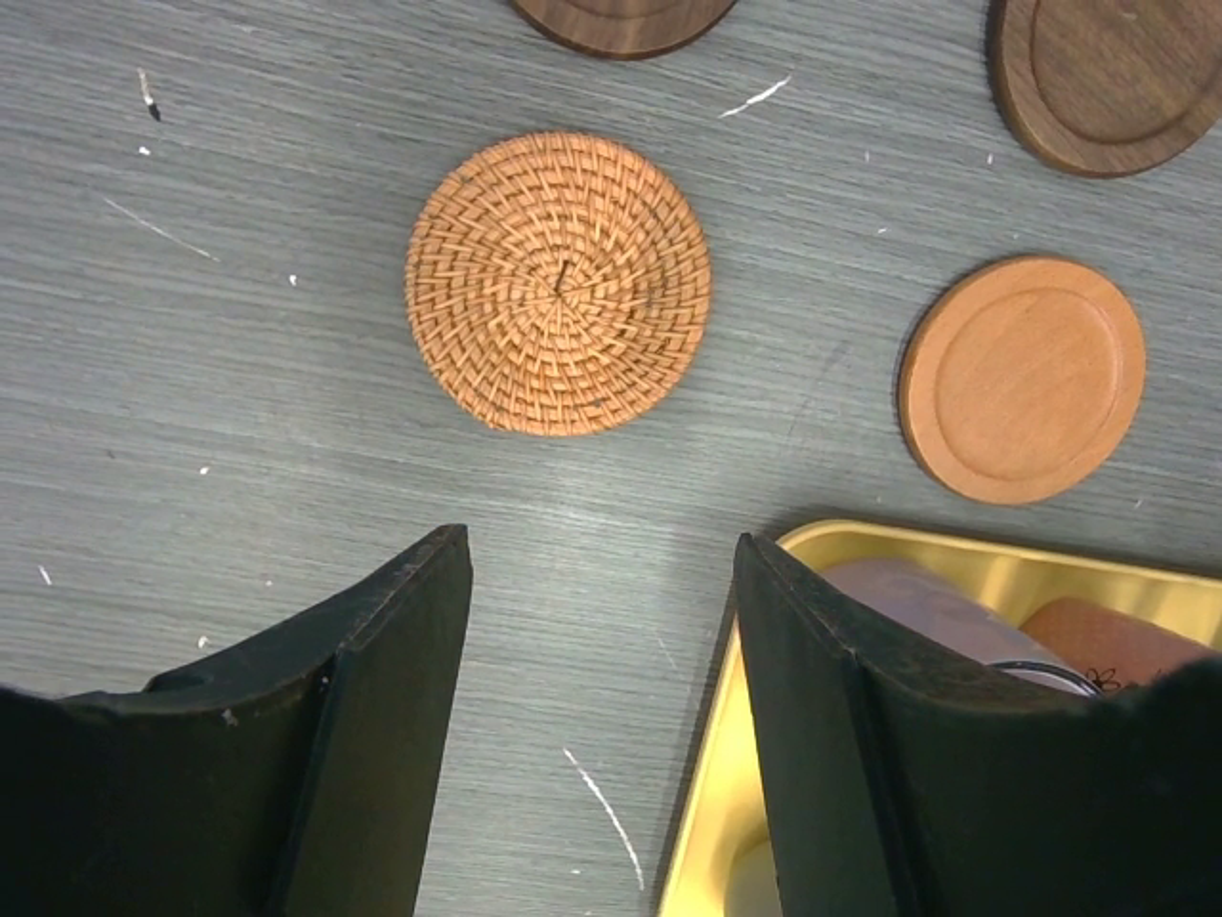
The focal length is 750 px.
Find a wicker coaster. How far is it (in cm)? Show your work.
Pixel: (562, 276)
Edges: (407, 284), (709, 284)
Apparent size = 709 - 407 = 302 px
True size ~ 9.7 cm
Distance from the camera = focal length * true size / apparent size = 750 * 9.7 / 302 = 24.1 cm
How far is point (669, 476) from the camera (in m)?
0.269
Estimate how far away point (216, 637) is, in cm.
26.9
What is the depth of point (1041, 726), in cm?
4.5
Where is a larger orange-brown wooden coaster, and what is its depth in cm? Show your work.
Pixel: (1024, 363)
Edges: (1022, 258), (1022, 503)
Apparent size = 503 - 258 = 245 px
True size ~ 8.9 cm
Distance from the camera = focal length * true size / apparent size = 750 * 8.9 / 245 = 27.2 cm
